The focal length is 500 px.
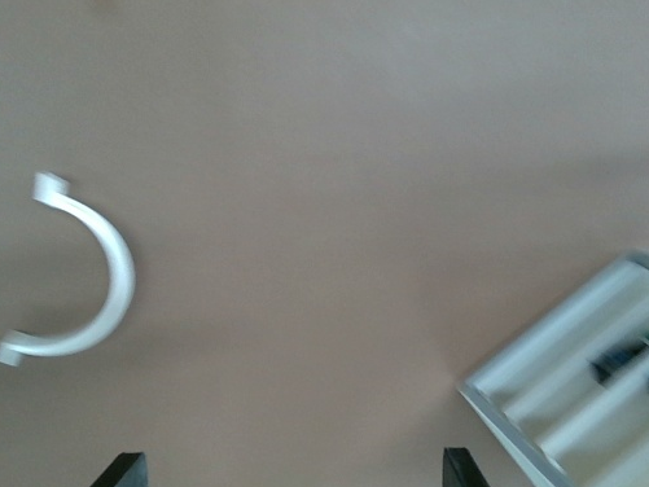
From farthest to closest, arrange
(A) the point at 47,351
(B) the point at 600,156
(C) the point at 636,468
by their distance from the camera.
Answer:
(B) the point at 600,156
(A) the point at 47,351
(C) the point at 636,468

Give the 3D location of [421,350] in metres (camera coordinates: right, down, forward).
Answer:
(0.118, 0.130, 0.601)

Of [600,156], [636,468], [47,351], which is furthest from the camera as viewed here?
[600,156]

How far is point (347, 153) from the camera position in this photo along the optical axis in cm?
53.3

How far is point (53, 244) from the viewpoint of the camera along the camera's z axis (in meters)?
0.50

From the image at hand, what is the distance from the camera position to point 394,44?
518 mm

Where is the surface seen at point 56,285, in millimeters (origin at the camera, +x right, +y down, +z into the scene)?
(-272, 43, 508)

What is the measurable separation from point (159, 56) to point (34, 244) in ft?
0.72

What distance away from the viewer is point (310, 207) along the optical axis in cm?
53.8

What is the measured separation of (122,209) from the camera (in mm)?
504

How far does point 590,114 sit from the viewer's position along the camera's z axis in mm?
573

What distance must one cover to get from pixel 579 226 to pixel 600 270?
2.74 inches

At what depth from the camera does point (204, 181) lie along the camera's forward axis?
0.51 metres

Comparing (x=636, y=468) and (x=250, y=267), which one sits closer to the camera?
(x=636, y=468)

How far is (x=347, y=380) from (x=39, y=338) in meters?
0.34

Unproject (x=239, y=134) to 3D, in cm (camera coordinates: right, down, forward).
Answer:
(-8.5, -10.9, 50.9)

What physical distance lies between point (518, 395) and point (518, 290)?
0.419 feet

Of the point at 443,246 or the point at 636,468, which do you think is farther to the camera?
the point at 443,246

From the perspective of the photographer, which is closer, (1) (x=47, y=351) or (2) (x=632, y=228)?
(1) (x=47, y=351)

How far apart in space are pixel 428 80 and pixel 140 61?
0.28 meters

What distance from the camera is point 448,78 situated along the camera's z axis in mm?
535

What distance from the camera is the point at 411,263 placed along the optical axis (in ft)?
1.88

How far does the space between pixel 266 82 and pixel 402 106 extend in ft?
0.47
